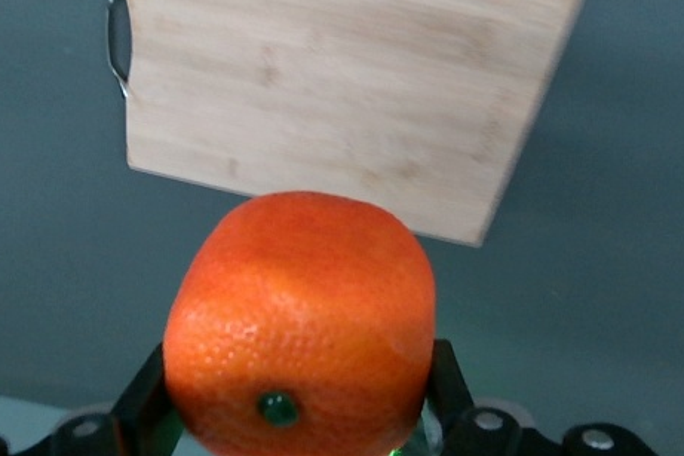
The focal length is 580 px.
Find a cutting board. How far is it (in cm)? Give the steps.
Pixel: (312, 55)
Edge pixels: (131, 25), (534, 115)
Span in pixels = sqrt((534 - 131)**2 + (115 - 25)**2) = 413 px
Physical span ~ 32.6 cm
Distance = focal length * physical span / span in pixels = 580 * 32.6 / 413 = 45.8 cm
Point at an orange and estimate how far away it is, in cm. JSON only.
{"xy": [298, 336], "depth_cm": 11.7}
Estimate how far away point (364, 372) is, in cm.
11.7
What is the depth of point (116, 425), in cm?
11.5
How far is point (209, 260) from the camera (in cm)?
13.4
